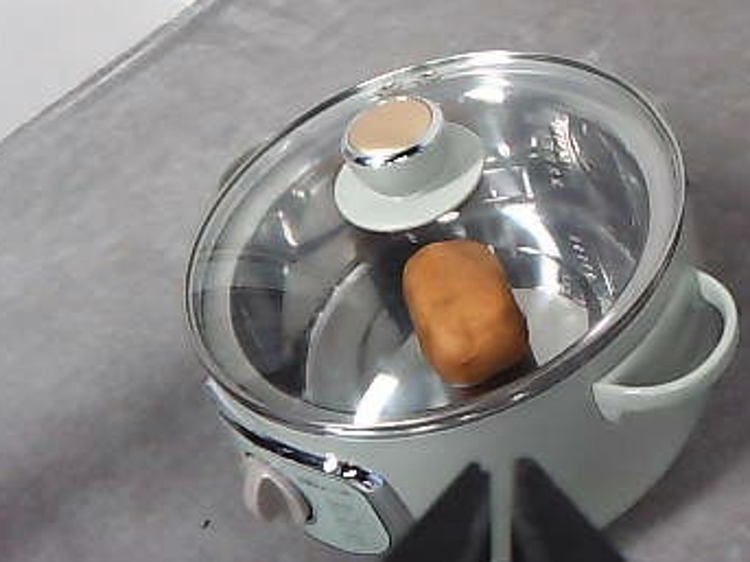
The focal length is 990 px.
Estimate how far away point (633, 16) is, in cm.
76.7
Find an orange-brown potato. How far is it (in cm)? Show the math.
Position in the image: (471, 326)
Edges: (416, 330), (510, 289)
Apparent size = sqrt((510 - 416)**2 + (330 - 289)**2) = 103 px
Actual size ~ 5.0 cm
Distance from the camera = focal length * actual size / apparent size = 990 * 5.0 / 103 = 48.1 cm
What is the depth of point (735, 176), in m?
0.62
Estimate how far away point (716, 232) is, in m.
0.59
